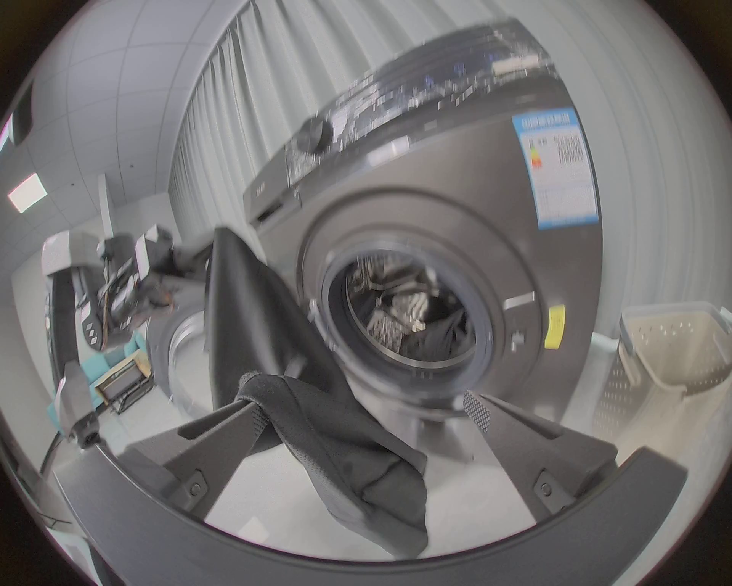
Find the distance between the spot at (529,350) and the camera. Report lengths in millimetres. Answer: 211
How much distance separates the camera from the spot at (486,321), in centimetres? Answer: 23.4
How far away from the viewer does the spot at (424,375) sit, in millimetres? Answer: 415
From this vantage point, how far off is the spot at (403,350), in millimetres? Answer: 550
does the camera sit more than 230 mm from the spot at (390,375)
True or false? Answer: true
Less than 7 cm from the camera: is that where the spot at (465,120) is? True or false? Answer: false
